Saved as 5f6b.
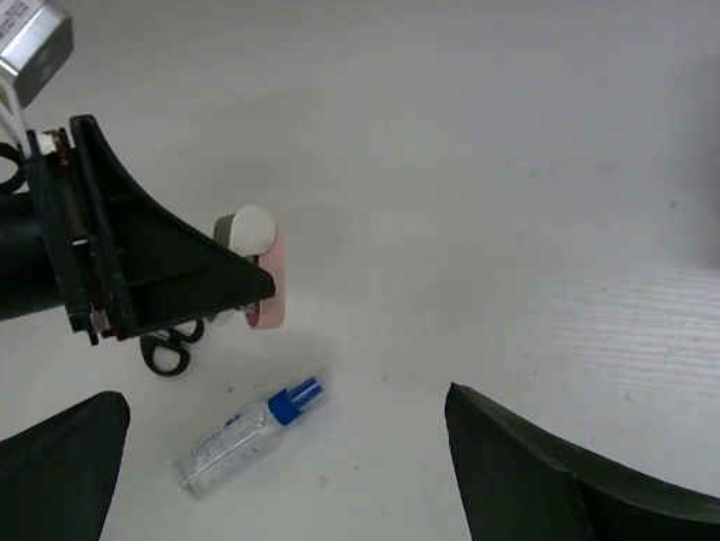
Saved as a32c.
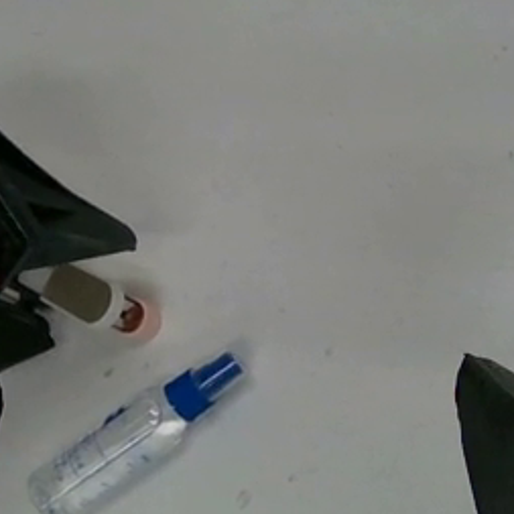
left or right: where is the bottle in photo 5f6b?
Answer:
left
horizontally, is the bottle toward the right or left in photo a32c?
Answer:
left
